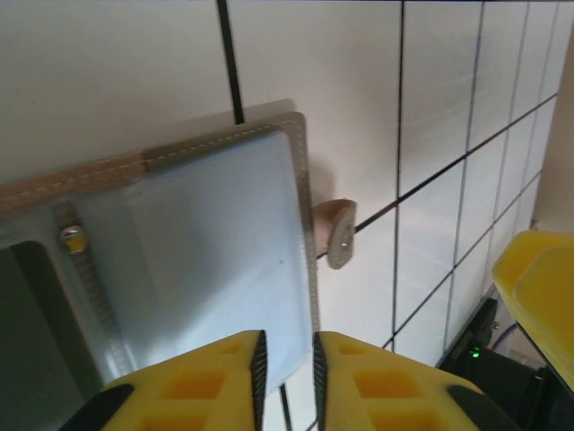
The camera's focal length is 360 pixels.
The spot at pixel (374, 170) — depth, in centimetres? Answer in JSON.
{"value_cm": 17.3}
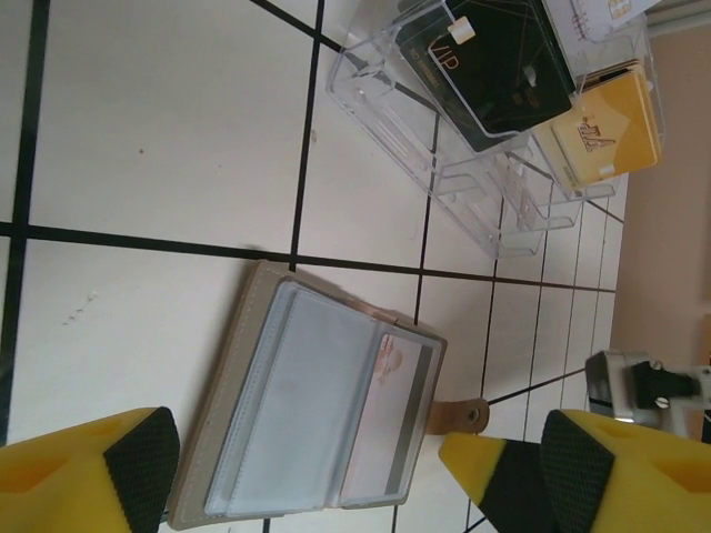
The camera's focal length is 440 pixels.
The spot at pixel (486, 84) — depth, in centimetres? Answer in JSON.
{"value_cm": 21.2}
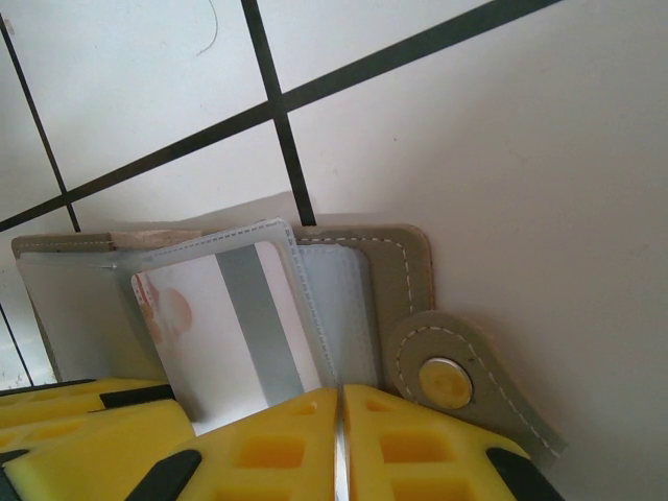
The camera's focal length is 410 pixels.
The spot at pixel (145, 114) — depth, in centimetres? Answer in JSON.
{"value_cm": 11.0}
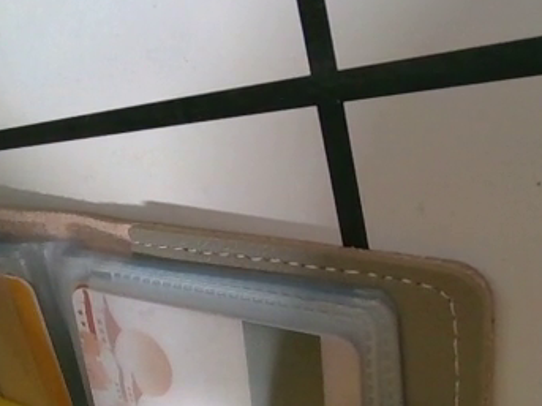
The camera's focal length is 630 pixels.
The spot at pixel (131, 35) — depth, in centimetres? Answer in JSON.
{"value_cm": 9.5}
